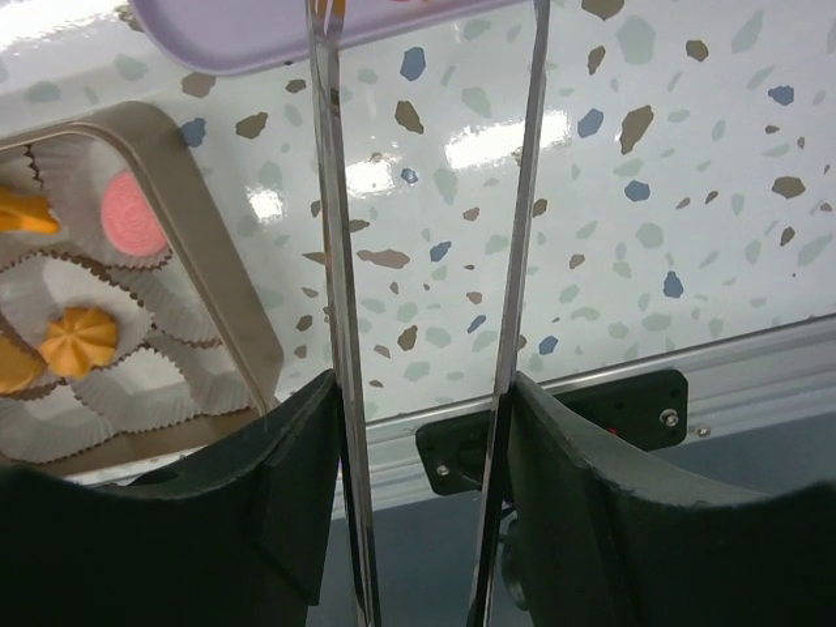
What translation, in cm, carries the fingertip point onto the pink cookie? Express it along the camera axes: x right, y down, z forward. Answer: -15.5, -6.7, 12.0
